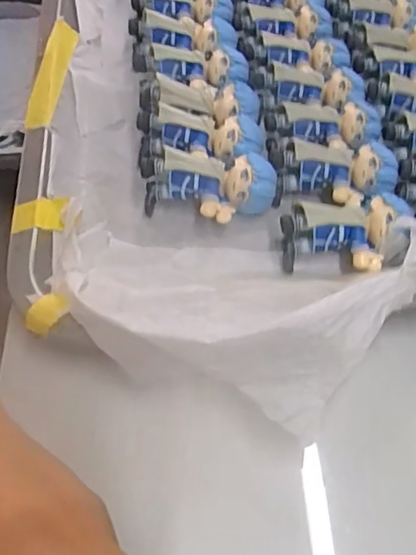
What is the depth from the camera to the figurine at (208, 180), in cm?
26.3
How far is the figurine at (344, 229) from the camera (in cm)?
25.2
